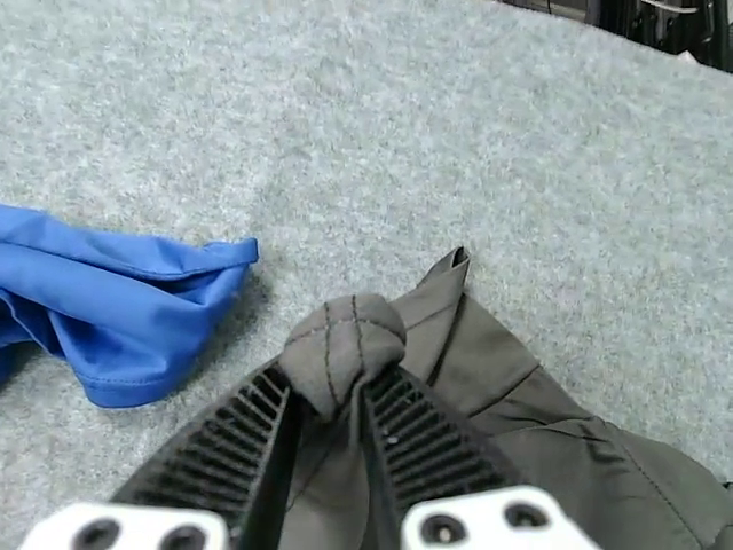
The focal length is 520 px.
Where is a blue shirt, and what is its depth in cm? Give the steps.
Position in the image: (115, 309)
Endpoints: (105, 407), (128, 235)
Apparent span = √((128 − 105)² + (407 − 235)²) = 174 px
Real span ≈ 8.6 cm
Distance = focal length × real span / apparent span = 520 × 8.6 / 174 = 25.7 cm
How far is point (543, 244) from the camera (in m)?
0.317
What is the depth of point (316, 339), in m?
0.117
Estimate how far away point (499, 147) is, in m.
0.343
